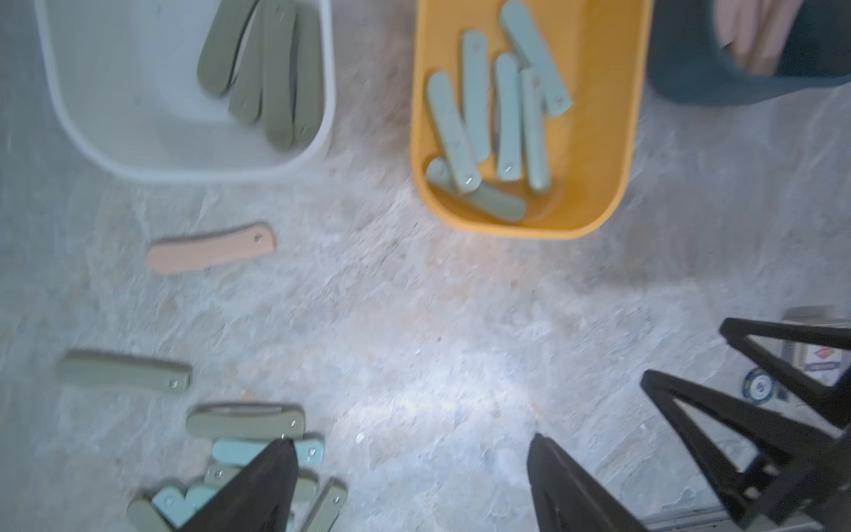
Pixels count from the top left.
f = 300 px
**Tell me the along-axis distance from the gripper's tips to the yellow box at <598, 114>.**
Around 21 centimetres.

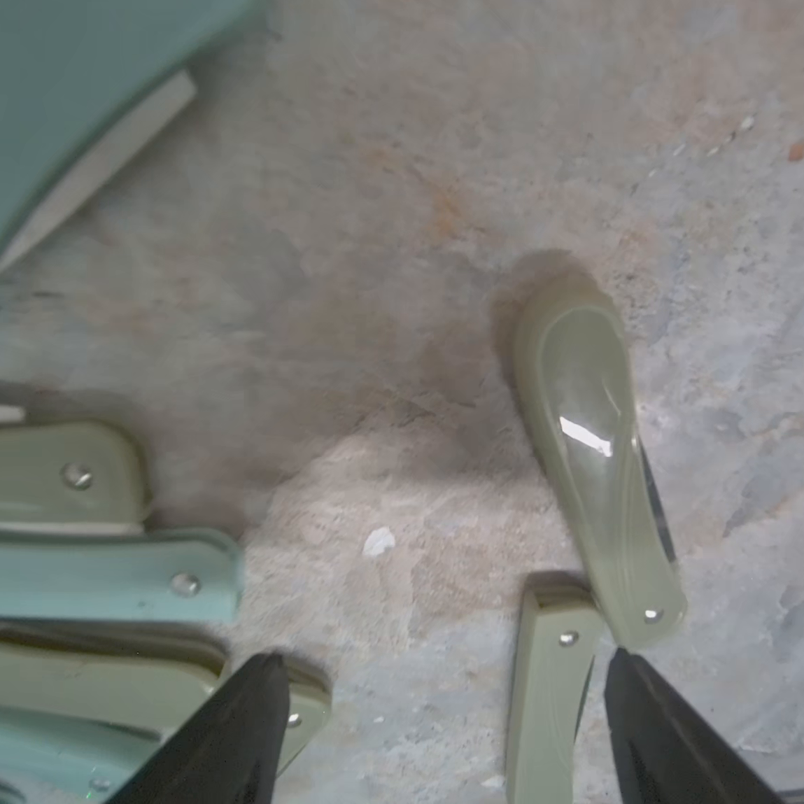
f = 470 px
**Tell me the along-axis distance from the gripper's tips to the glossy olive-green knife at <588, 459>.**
Around 3 centimetres.

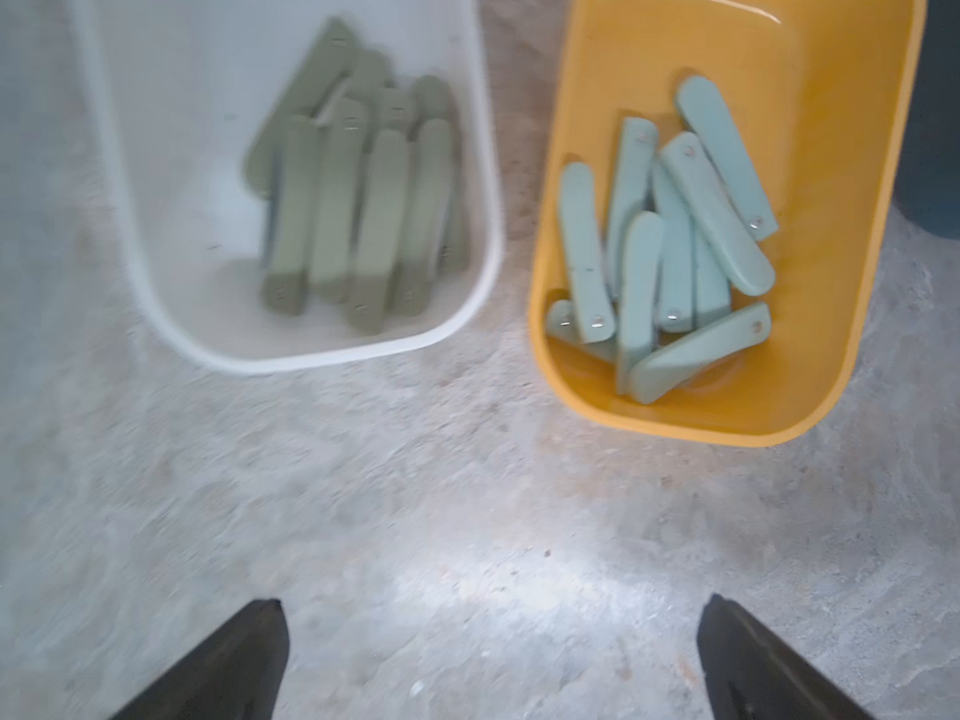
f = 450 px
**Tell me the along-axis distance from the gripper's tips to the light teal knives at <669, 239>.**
Around 19 centimetres.

